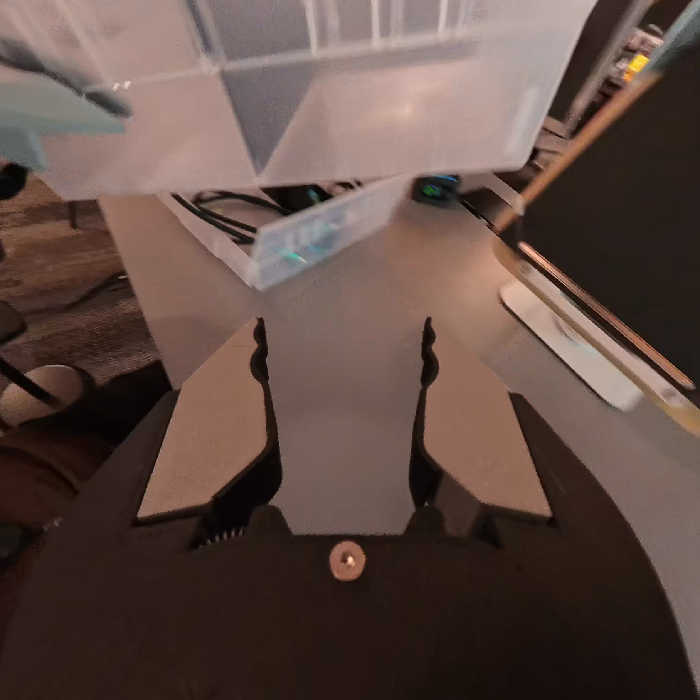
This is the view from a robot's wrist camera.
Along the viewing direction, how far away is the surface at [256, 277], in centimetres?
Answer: 36.6 cm
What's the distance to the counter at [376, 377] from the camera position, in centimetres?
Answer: 36.2 cm
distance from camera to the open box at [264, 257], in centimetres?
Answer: 34.1 cm
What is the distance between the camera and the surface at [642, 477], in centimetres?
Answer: 36.4 cm
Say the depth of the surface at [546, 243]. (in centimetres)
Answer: 36.9 cm
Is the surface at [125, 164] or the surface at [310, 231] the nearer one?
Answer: the surface at [125, 164]
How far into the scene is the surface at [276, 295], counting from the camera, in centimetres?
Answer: 39.7 cm
